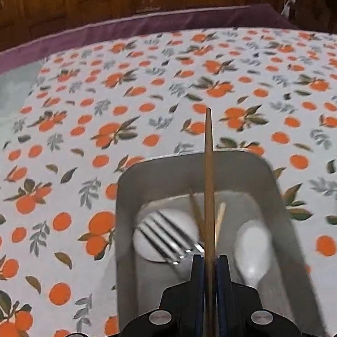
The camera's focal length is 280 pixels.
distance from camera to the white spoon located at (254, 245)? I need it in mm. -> 201 millimeters.
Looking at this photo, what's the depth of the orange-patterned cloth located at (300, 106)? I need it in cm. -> 34 centimeters.
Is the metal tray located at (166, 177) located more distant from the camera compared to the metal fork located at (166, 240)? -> Yes.
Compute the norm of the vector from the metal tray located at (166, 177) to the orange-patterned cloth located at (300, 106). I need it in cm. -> 23 centimeters.
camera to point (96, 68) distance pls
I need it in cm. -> 47 centimeters.
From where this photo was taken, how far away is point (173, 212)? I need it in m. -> 0.23 meters.
